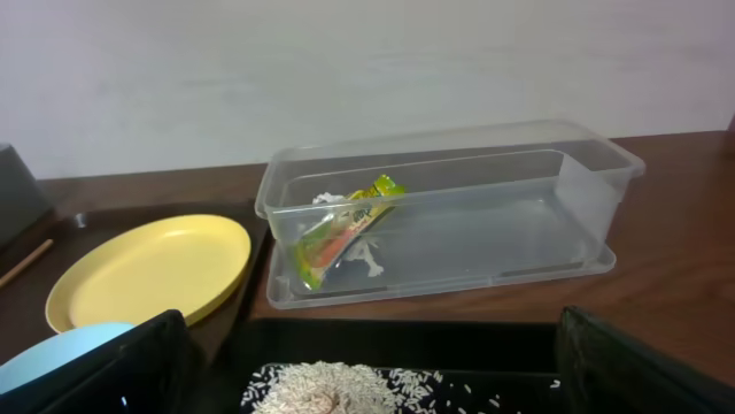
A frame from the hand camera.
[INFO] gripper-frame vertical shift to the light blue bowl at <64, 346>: down by 13 centimeters
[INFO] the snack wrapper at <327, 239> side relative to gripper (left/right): left
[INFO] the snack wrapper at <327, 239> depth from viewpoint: 33 centimeters
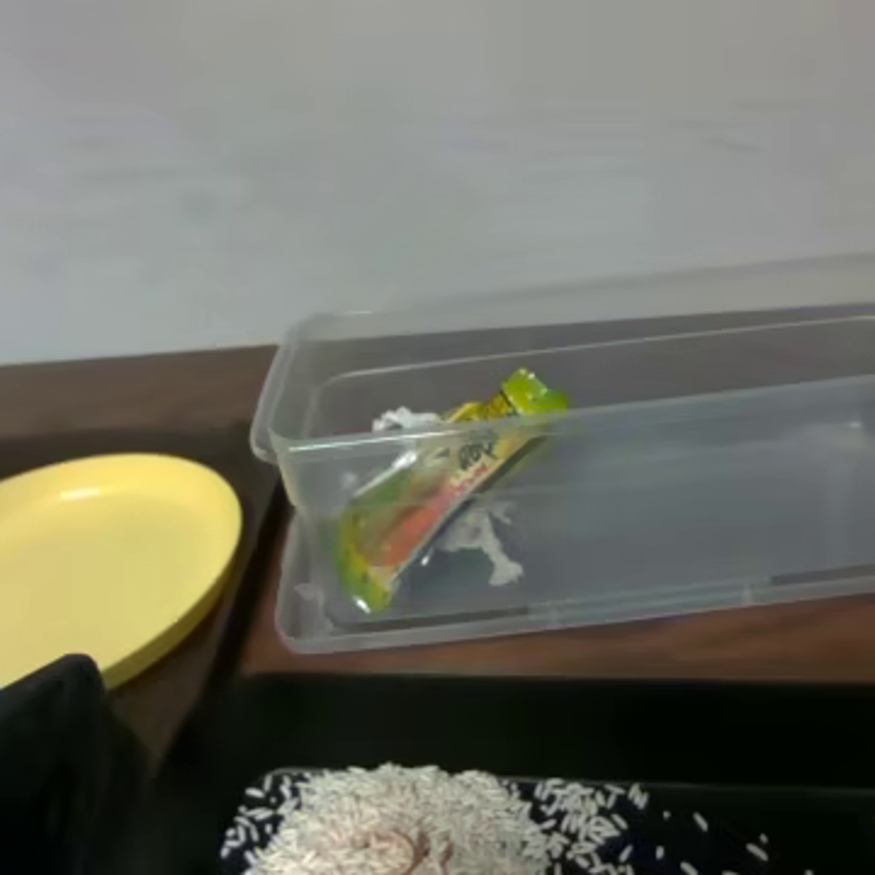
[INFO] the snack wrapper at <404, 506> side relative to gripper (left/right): left
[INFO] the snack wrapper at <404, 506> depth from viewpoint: 33 centimeters
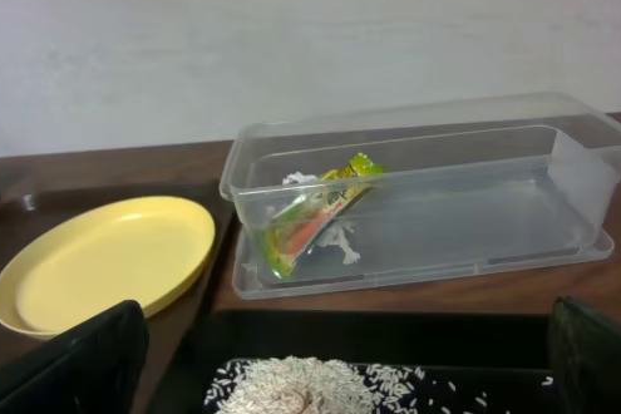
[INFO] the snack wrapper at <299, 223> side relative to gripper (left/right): left
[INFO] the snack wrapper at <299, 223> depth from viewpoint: 33 centimeters
